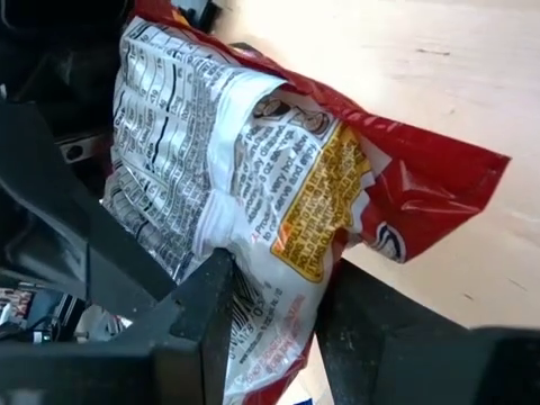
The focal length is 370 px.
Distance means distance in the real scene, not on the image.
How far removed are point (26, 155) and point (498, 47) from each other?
0.214 metres

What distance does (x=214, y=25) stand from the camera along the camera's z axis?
18.51 inches

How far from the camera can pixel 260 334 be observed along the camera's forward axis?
0.298 feet

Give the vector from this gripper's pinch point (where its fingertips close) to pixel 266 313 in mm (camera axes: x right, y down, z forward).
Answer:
(0, 8, -21)

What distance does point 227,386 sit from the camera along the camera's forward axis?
0.310 ft

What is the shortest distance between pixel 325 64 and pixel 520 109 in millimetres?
146

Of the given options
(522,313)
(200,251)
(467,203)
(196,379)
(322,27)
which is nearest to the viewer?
(196,379)

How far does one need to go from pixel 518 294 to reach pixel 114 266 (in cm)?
16.1

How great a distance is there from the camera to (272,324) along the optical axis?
89 millimetres

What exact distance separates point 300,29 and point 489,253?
0.242 metres

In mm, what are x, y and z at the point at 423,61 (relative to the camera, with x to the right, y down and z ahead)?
(89, -83, 223)

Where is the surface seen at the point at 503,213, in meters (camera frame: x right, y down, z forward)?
(0.103, 0.005, 0.172)

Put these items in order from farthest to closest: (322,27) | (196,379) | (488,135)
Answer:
(322,27) > (488,135) > (196,379)

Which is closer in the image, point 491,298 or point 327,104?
point 327,104

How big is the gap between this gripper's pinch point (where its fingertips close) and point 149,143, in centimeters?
5.6

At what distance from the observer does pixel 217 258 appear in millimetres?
93

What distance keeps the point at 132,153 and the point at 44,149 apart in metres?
0.035

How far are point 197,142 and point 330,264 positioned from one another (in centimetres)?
5.0

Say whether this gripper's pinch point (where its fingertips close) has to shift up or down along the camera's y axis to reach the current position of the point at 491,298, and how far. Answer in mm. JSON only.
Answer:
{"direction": "down", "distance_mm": 23}

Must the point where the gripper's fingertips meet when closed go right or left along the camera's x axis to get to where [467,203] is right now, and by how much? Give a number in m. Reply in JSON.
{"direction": "right", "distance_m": 0.042}

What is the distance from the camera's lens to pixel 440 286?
0.185 metres

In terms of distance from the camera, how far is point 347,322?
0.077m

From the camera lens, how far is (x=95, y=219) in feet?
0.284

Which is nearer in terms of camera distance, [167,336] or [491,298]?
[167,336]

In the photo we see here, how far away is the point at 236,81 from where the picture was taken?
0.094 meters

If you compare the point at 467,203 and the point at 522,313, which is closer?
the point at 467,203

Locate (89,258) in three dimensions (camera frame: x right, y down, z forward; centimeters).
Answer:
(-4.4, 1.4, 8.5)
